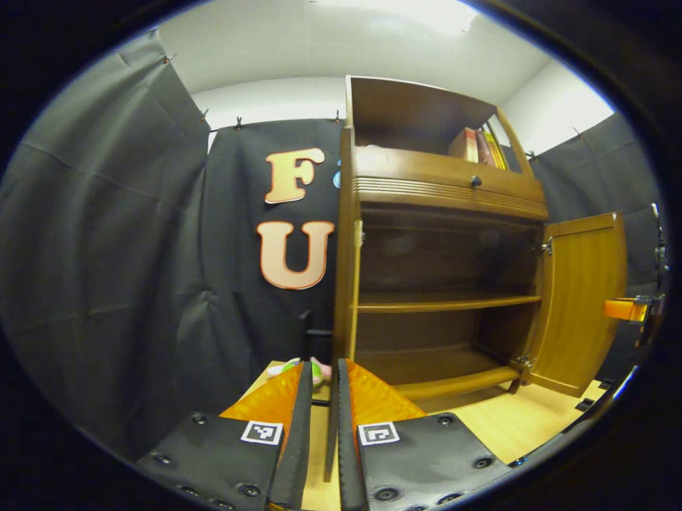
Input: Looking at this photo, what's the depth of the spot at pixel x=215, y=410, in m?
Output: 0.763 metres
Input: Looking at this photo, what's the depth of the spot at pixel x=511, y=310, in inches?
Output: 22.1 inches
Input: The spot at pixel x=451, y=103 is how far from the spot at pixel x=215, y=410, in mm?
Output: 1827 millimetres
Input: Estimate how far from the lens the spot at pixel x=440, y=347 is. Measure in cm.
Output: 75.5 centimetres
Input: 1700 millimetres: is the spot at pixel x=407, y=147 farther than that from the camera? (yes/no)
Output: No
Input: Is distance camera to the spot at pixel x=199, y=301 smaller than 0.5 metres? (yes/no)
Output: No
